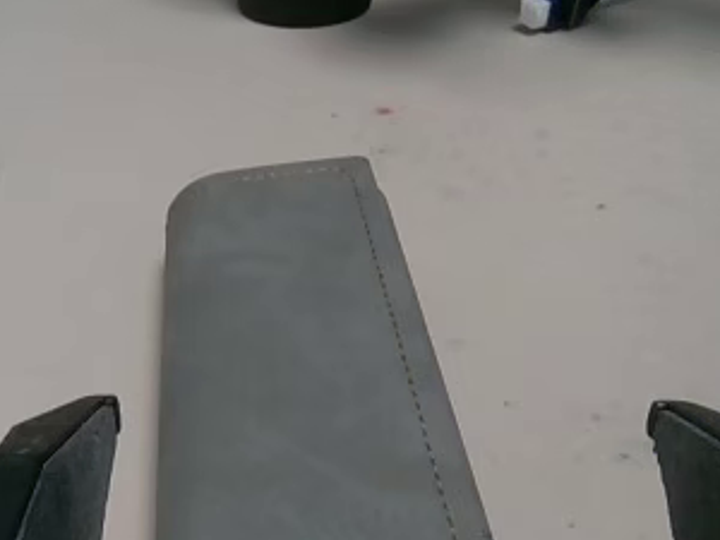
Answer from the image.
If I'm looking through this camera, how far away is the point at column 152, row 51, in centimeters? 38.5
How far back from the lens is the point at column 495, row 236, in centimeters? 27.4
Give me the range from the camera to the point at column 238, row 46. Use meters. 0.389
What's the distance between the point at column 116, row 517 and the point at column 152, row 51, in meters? 0.245
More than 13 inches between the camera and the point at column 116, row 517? No
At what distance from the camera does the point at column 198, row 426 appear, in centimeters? 17.5
